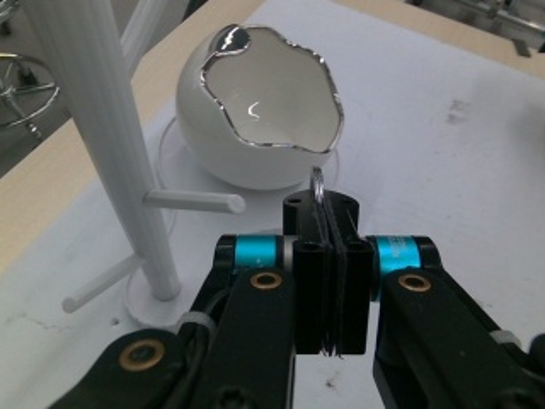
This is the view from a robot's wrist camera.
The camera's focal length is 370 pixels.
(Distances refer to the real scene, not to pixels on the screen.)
- point <162, 181> → point <361, 288> length: 264 mm.
- distance from point <290, 53> to point <334, 236>: 267 mm.
- point <334, 236> camera range: 88 mm.
- camera depth of point <252, 293>: 68 mm.
- shallower of point <290, 53> and point <315, 249>: Point <315, 249>.
- Distance (point <261, 21>, point <252, 293>): 503 mm.
